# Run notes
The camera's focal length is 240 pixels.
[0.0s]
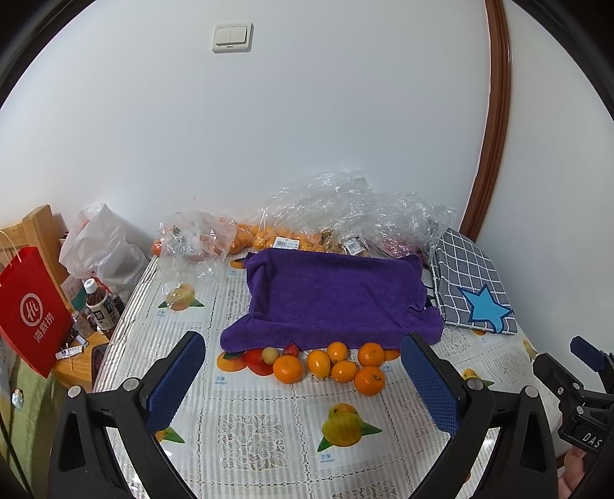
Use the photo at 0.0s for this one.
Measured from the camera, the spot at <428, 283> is 516 mm away.
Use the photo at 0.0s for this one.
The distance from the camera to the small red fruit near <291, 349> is 320 mm.
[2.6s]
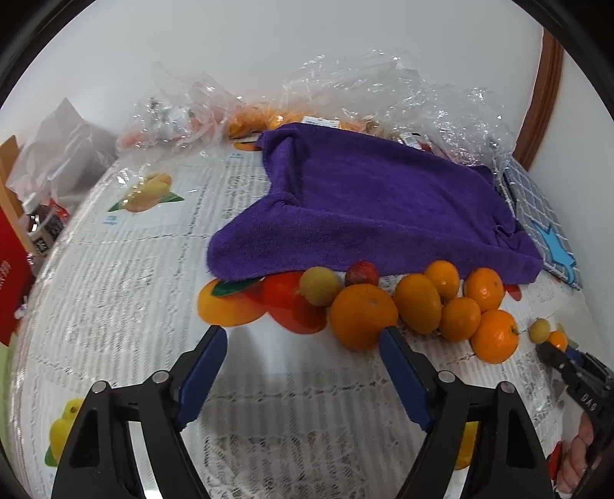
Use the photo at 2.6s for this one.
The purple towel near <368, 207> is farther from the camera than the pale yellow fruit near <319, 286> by 81 mm.
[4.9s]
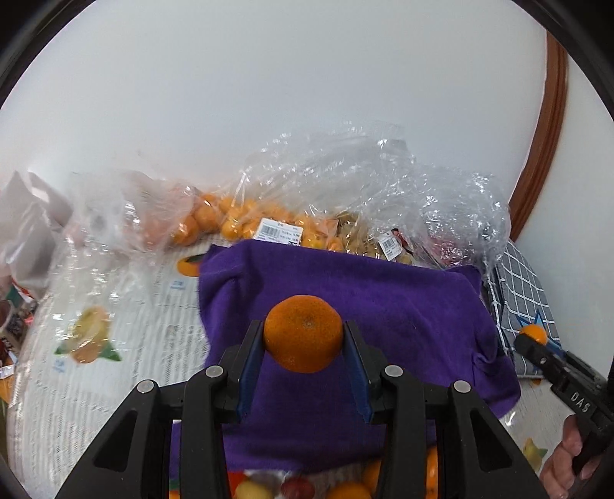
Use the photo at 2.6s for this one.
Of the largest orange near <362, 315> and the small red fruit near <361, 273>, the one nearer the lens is the largest orange.
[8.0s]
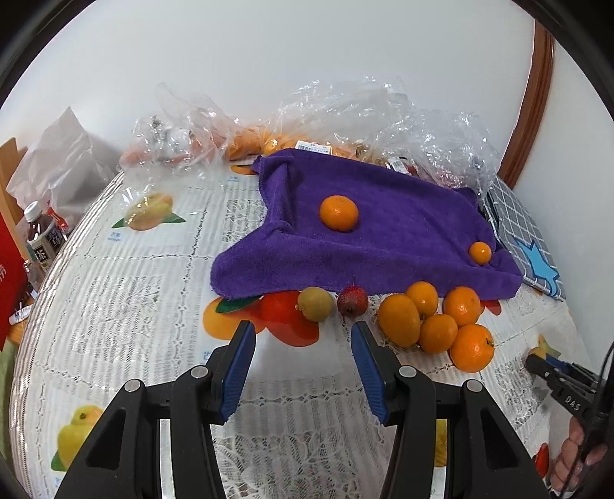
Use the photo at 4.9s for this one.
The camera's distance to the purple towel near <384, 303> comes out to 273 mm.
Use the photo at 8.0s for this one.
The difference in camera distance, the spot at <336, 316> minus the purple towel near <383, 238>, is -74 mm.
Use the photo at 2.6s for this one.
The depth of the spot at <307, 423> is 104 mm.
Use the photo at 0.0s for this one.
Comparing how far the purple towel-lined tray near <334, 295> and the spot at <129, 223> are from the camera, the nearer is the purple towel-lined tray near <334, 295>.
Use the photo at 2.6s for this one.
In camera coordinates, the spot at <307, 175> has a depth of 249 mm.
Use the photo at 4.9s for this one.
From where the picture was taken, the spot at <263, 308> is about 234 mm away.
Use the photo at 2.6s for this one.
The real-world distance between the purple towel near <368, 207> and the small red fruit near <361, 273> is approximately 100 mm.
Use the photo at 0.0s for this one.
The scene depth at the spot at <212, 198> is 560 mm.
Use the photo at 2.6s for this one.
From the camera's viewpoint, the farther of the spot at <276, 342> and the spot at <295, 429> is the spot at <276, 342>.
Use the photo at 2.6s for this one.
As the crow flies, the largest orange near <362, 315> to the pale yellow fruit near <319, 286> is 33 mm.
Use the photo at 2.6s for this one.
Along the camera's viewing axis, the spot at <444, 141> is 333 mm out.
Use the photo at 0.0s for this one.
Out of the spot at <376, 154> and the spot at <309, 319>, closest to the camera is the spot at <309, 319>.
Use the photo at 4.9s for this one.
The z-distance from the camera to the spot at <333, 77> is 267 mm.
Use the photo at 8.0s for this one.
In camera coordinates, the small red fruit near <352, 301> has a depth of 169 mm.
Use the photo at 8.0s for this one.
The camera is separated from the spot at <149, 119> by 235 mm.
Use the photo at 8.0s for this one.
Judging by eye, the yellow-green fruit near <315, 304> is 162 mm from the camera.
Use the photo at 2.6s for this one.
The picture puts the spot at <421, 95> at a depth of 312 mm.
